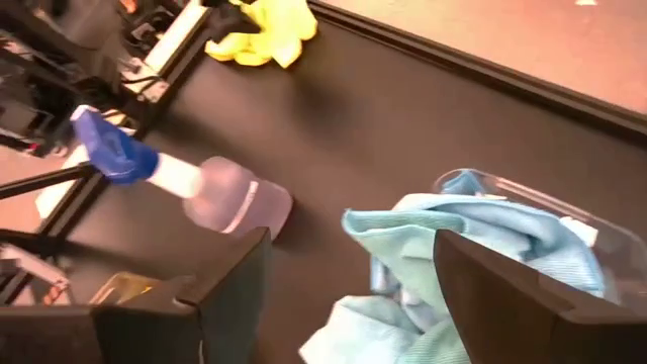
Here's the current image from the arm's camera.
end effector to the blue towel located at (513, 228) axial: 5.9 inches.
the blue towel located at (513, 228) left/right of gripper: Right.
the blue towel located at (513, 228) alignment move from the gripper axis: 5.8 inches to the right, 3.0 inches down.
